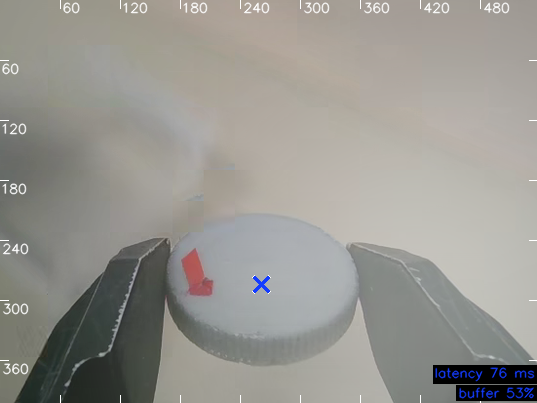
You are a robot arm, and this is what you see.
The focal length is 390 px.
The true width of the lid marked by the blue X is 1.7 in.
